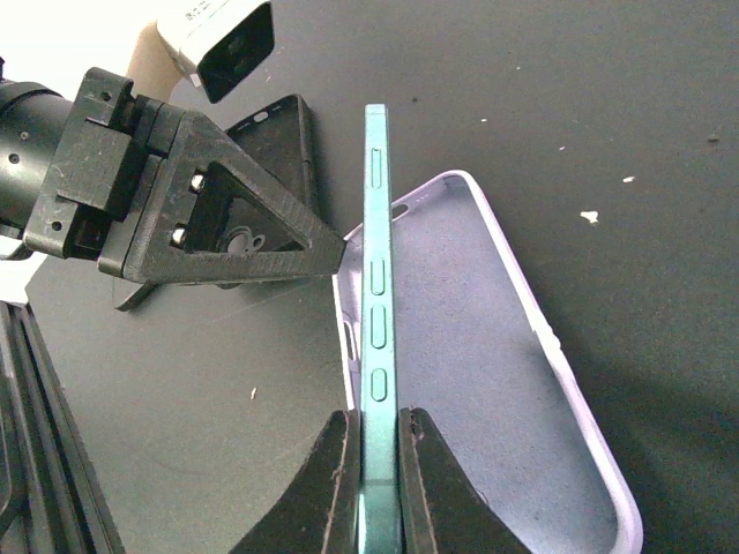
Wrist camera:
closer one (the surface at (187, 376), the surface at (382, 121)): the surface at (382, 121)
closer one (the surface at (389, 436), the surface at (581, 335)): the surface at (389, 436)
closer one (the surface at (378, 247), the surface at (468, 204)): the surface at (378, 247)
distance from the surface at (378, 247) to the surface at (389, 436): 4.7 cm
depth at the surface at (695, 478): 11.0 cm
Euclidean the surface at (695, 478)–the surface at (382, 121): 12.9 cm
